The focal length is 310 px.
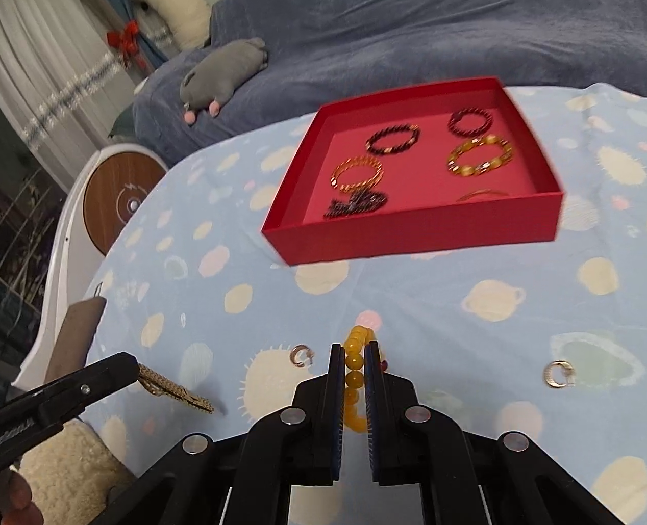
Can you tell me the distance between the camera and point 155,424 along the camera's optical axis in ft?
0.81

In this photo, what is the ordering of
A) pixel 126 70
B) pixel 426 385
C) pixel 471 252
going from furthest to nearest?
pixel 126 70, pixel 471 252, pixel 426 385

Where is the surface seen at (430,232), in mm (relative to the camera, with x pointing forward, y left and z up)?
(224, -78, 23)

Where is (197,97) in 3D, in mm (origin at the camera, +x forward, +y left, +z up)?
(1034, 497, 636)

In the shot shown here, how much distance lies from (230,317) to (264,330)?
4.7 cm

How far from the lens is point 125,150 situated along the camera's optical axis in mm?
1010

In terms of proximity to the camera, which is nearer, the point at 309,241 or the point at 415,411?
the point at 415,411

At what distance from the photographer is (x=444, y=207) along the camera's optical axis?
0.20m

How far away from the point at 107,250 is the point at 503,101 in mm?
1223

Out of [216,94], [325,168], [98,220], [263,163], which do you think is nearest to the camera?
[325,168]

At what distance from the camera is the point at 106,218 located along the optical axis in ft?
3.16

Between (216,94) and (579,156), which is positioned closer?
(579,156)

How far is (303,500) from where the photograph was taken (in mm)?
162

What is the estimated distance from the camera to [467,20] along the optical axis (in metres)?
0.76

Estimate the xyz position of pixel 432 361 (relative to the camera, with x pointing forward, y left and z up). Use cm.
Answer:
(18.8, -6.9, -6.4)

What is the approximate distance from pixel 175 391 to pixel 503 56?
94.9 centimetres

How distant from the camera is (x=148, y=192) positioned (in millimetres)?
1121

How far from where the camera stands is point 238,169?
493mm

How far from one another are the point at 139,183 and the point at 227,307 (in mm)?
1073

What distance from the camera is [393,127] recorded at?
0.37 m

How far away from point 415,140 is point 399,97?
7.3 cm

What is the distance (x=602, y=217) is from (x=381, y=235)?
0.643 ft

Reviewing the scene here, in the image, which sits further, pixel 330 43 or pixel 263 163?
pixel 330 43
